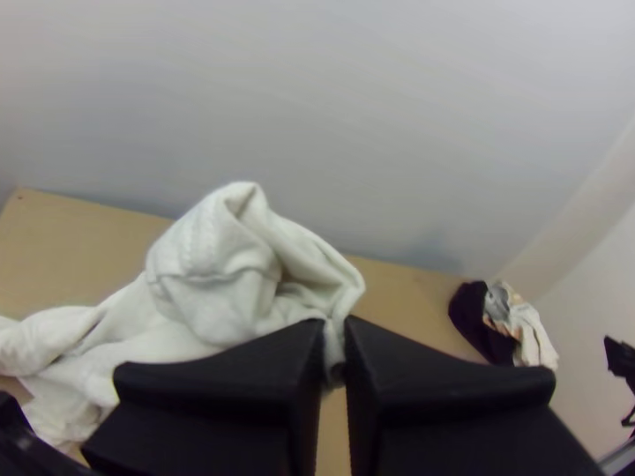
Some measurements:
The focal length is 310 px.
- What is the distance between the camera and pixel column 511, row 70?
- Maybe 431 millimetres.
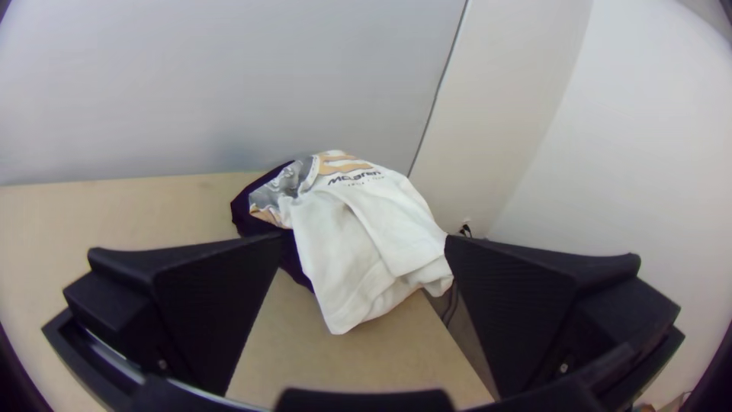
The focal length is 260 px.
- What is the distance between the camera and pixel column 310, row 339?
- Maybe 271 millimetres.
